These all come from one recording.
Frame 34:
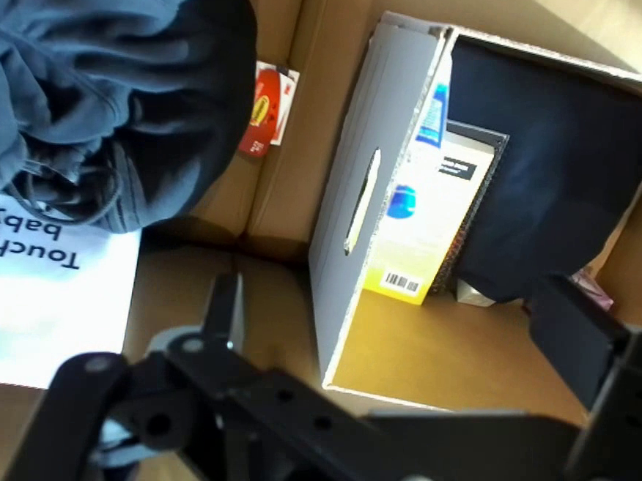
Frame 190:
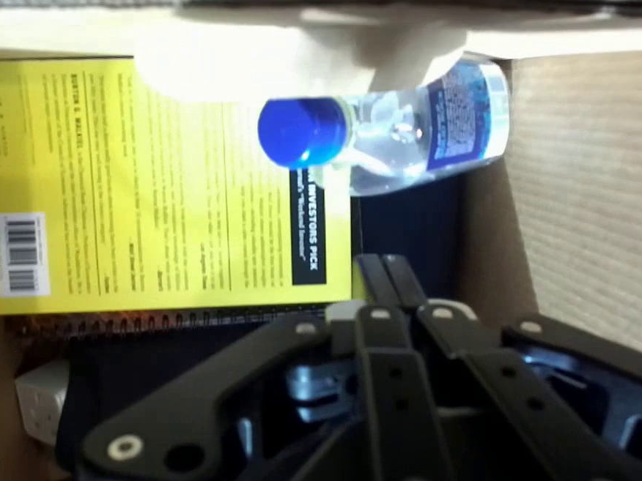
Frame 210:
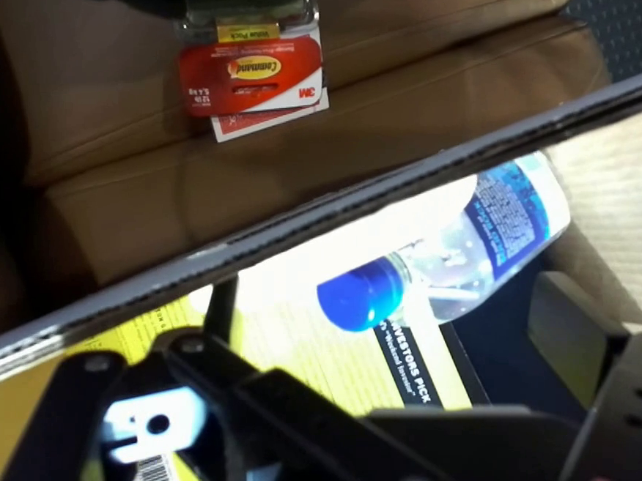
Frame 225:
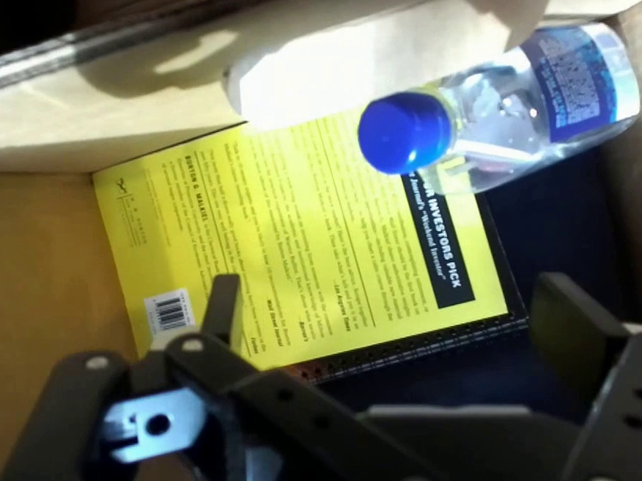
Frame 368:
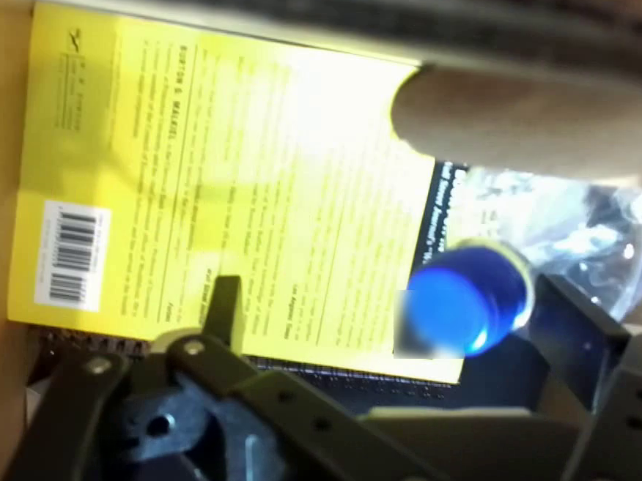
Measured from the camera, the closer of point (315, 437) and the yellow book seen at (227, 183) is point (315, 437).
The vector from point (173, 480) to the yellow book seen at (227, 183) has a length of 17.1cm.
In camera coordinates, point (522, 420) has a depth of 9.8cm.
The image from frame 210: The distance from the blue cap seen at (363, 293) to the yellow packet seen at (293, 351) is 11.9cm.
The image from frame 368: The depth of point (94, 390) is 9.7cm.
